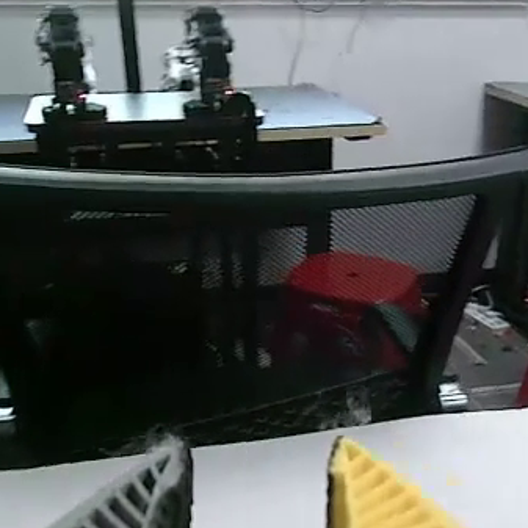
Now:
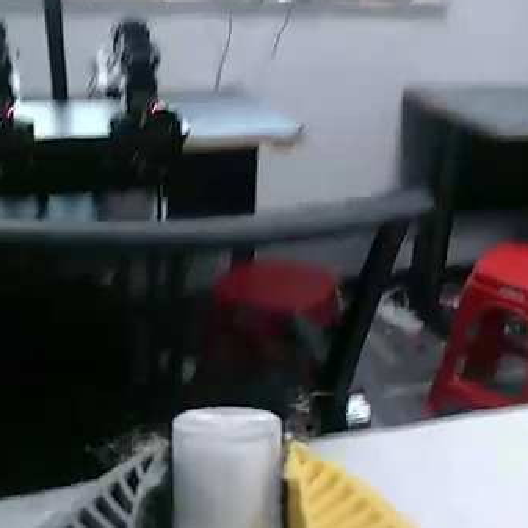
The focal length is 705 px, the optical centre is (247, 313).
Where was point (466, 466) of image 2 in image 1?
out of view
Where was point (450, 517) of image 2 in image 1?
out of view
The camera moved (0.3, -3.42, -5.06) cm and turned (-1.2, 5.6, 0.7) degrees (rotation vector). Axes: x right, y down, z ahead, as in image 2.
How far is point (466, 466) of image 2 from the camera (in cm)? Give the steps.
Same point in image 1: out of view, so can't triangulate
Estimated depth ≈ 50.5 cm
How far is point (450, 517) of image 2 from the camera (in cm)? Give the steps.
Same point in image 1: out of view, so can't triangulate
Estimated depth ≈ 46.8 cm
